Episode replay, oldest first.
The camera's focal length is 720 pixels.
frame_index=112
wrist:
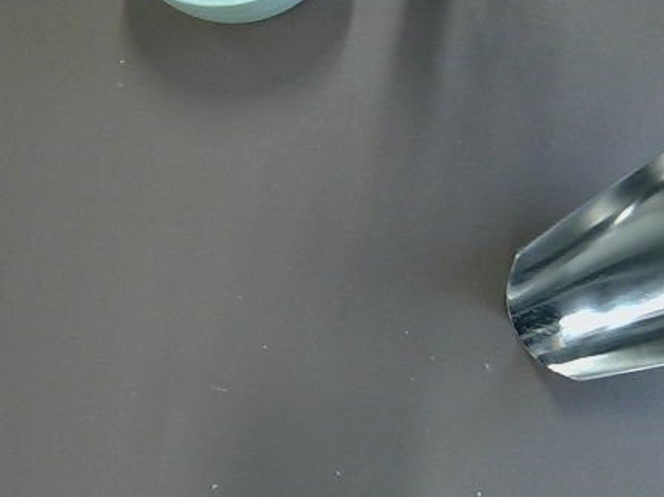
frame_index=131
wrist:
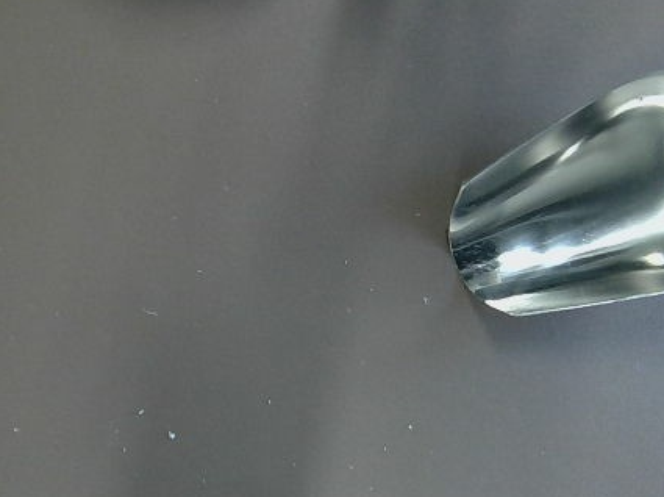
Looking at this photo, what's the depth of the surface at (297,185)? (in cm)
36.8 cm.
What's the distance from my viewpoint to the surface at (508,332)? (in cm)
35.4 cm.
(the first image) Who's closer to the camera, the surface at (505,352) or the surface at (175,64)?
The surface at (505,352).
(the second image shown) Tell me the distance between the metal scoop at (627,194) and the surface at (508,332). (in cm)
8.4 cm.
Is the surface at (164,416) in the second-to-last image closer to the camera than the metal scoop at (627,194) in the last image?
No.
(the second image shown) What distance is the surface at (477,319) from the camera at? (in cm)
35.5 cm.
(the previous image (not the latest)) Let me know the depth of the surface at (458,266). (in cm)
37.4 cm.
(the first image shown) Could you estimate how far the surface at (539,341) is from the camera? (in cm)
35.5 cm.
